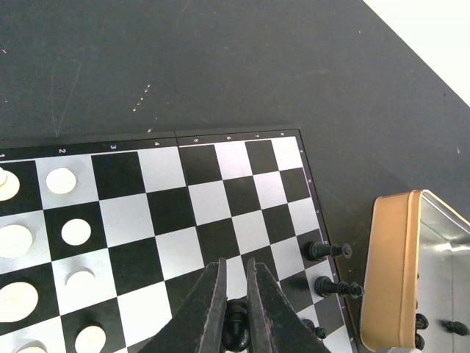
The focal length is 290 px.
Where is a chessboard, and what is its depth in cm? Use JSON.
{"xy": [170, 205], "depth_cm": 21.4}
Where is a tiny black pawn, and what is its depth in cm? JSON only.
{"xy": [421, 321], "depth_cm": 33.2}
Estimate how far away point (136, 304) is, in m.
0.187
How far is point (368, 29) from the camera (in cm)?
46.2
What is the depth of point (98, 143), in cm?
19.8
